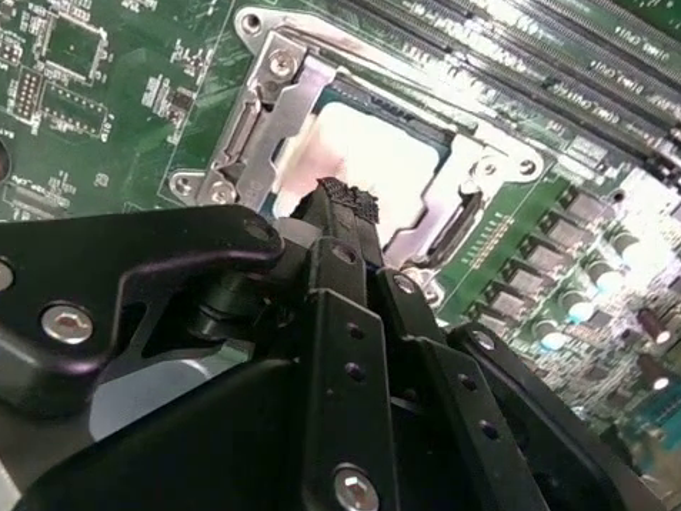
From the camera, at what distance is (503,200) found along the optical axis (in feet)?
0.610

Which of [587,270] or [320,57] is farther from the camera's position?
[587,270]

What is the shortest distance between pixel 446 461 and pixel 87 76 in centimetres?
14.8

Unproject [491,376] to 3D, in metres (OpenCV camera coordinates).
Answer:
(0.029, 0.023, 0.112)

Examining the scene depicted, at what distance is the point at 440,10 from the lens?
6.09 inches

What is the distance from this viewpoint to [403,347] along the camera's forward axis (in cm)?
10.6

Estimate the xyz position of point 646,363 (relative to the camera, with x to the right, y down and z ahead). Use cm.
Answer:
(11.2, 4.0, 21.7)

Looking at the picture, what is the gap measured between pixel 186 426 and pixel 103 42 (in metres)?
0.134

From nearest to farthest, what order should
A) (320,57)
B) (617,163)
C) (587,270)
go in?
(320,57)
(617,163)
(587,270)

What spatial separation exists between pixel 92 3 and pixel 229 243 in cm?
10.0

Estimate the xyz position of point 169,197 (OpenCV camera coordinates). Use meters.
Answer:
(-0.057, -0.019, 0.185)

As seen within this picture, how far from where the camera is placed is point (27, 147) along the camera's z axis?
17.6 centimetres

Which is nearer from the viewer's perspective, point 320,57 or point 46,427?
point 46,427

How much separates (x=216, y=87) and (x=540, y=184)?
10.5 centimetres

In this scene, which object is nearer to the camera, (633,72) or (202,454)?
(202,454)

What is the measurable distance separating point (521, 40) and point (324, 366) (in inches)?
4.75

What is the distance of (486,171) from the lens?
0.579 feet

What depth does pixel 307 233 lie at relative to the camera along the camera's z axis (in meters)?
0.132

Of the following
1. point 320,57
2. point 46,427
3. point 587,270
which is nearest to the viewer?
point 46,427

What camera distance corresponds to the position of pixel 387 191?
6.94 inches

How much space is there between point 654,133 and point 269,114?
0.113m

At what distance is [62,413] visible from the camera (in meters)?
0.067

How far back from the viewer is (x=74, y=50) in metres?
0.161
